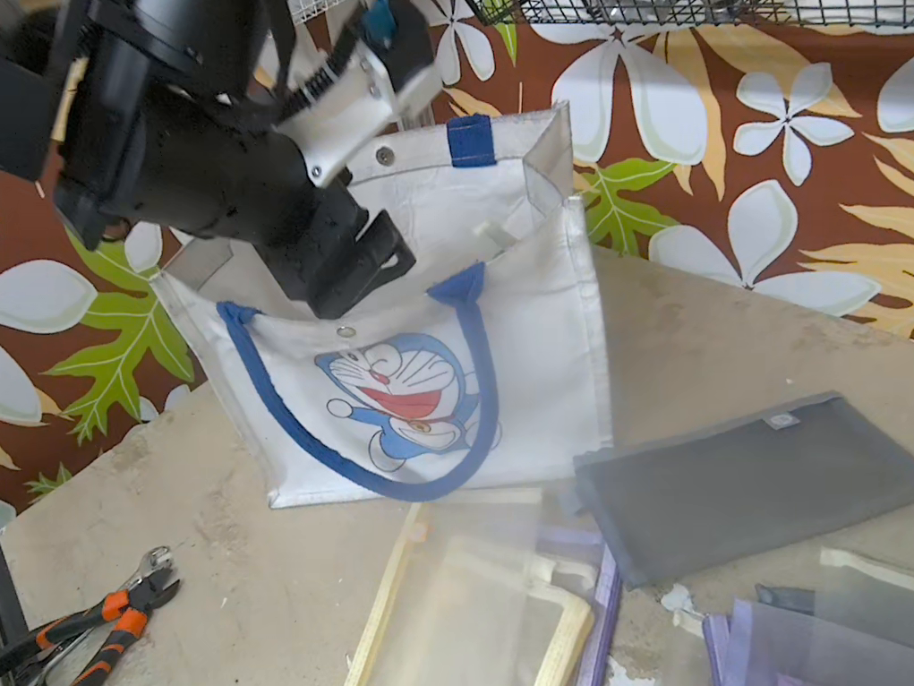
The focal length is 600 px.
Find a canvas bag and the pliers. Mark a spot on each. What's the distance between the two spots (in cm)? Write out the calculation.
Canvas bag: at (423, 397), depth ≈ 46.8 cm
Pliers: at (155, 584), depth ≈ 53.3 cm
Offset across the image ≈ 28.2 cm
Depth offset = 53.3 − 46.8 = 6.5 cm
Distance = √(offset across the image² + depth offset²) = √(28.2² + 6.5²) = 28.9 cm
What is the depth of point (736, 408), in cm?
51.9
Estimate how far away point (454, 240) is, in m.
0.538
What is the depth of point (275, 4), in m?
0.243
